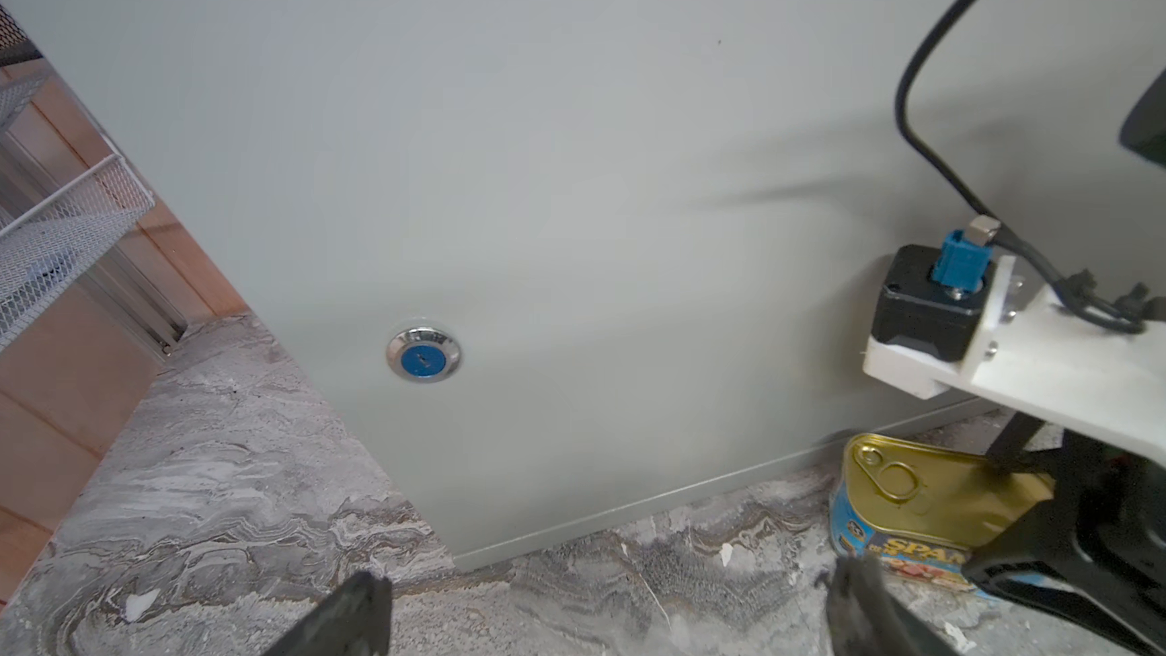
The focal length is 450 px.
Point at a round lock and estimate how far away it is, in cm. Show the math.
Location: (424, 354)
Endpoints: (423, 326), (423, 382)
Apparent size = 382 - 326 = 56 px
Actual size ~ 2.1 cm
Distance = focal length * actual size / apparent size = 450 * 2.1 / 56 = 16.9 cm
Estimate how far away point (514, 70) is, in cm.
12.0
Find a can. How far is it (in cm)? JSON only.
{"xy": [922, 505], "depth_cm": 23.3}
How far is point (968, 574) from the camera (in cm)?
20.6
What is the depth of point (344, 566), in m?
0.30
